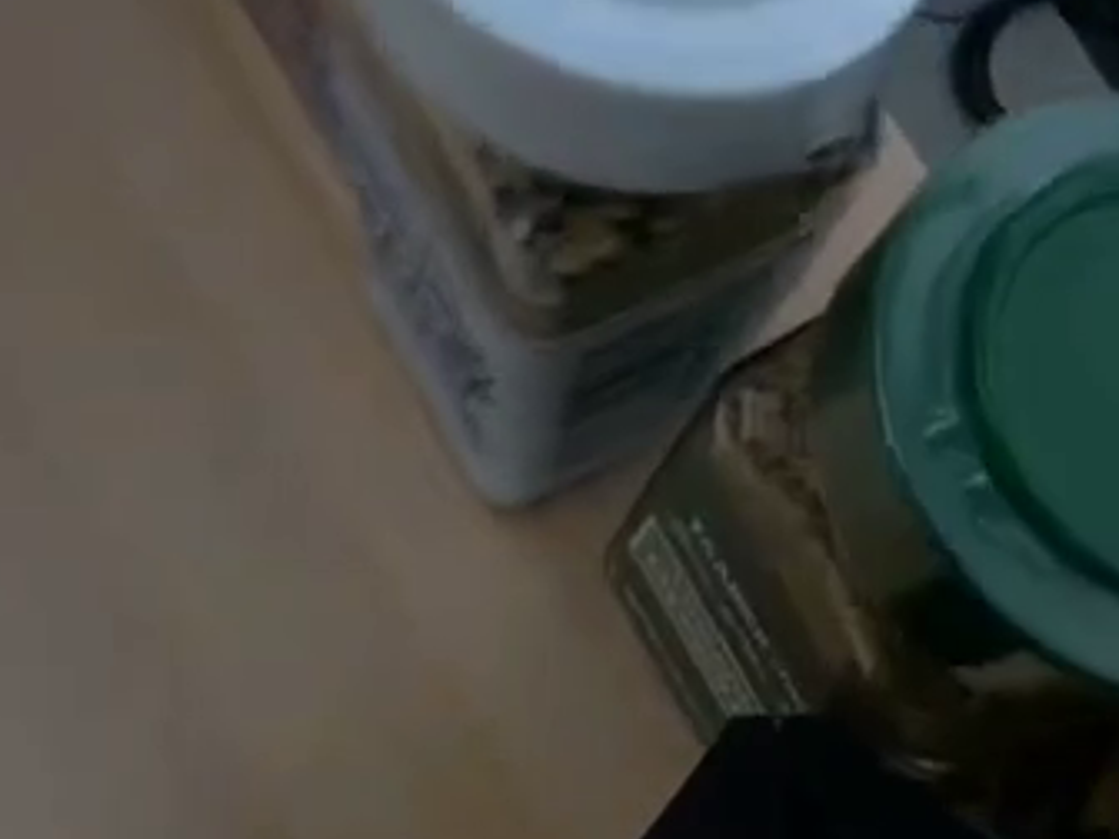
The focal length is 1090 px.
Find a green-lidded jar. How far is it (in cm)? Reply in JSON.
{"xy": [1114, 427], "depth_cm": 6.8}
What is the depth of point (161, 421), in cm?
16.1
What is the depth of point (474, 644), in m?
0.164
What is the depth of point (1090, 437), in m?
0.068
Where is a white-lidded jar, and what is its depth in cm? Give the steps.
Location: (661, 84)
Edge pixels: (411, 83), (877, 83)
Size in pixels = 877 − 411 = 466 px
Real size ≈ 3.3 cm
Distance = focal length × real size / size in pixels = 1090 × 3.3 / 466 = 7.7 cm
